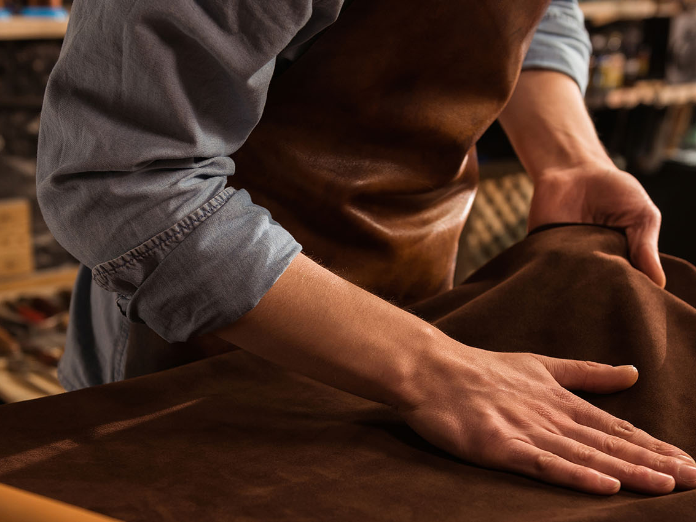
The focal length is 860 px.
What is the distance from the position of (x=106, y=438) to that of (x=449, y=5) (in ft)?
1.91

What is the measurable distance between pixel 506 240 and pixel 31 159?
187 centimetres

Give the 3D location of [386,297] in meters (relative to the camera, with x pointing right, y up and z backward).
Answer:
(0.05, -0.05, -1.14)

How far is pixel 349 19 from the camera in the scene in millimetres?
916

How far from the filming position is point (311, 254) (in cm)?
103

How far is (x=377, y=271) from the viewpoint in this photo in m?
1.10

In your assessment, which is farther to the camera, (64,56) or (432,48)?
(432,48)

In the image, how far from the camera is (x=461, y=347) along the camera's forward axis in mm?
841

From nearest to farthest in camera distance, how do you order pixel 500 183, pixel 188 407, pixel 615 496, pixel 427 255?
1. pixel 615 496
2. pixel 188 407
3. pixel 427 255
4. pixel 500 183

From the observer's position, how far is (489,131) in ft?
11.7

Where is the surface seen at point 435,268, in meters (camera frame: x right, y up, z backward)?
(0.12, -0.01, -1.19)

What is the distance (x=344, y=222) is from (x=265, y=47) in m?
0.31

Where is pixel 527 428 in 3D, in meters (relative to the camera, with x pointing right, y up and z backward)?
(0.16, -0.15, -0.79)

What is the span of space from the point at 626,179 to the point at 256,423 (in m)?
0.67

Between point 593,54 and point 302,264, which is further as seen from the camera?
point 593,54

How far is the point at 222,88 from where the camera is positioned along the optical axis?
77 centimetres

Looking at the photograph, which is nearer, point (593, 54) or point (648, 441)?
point (648, 441)

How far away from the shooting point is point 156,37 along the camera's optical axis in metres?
0.72

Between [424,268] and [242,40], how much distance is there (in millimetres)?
499

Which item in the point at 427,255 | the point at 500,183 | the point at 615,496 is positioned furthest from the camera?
the point at 500,183

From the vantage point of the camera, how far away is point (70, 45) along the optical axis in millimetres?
751

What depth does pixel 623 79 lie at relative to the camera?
12.5ft

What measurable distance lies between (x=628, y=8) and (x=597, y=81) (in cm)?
34
